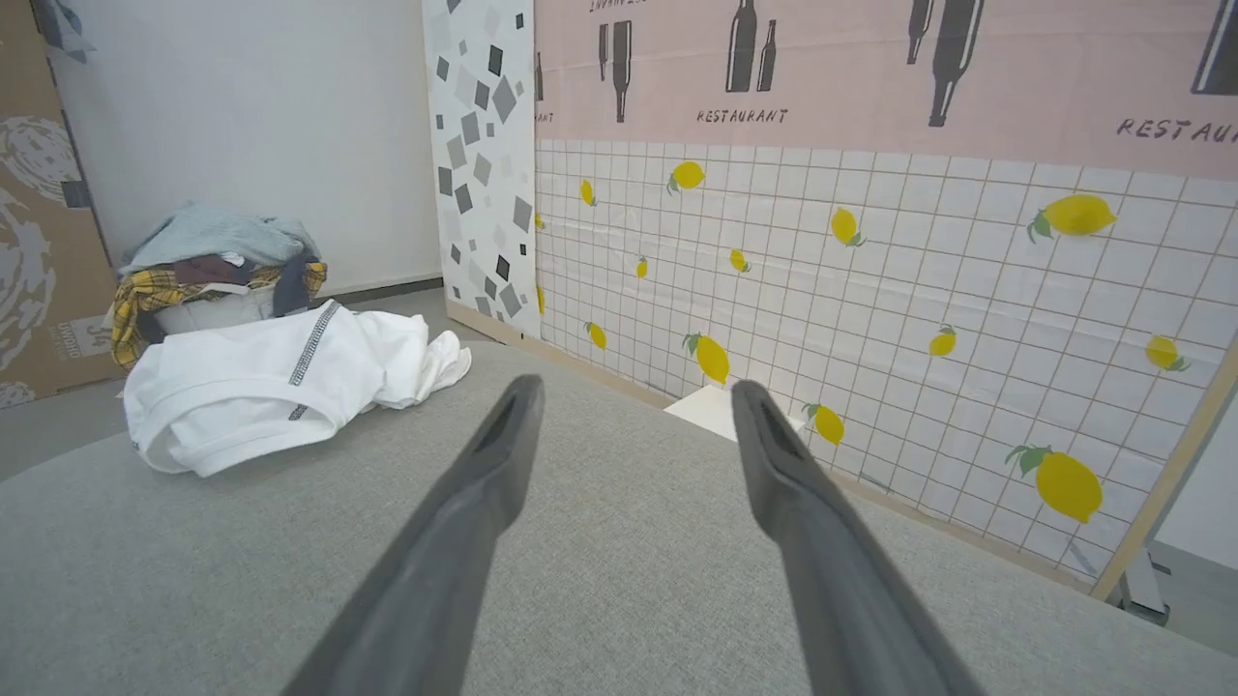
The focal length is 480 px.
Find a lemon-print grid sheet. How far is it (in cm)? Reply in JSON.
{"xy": [1089, 317], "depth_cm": 59.0}
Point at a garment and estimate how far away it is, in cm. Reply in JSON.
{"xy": [243, 392], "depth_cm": 33.9}
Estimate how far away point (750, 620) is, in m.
0.252
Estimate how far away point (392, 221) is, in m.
1.883
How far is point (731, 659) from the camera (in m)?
0.231
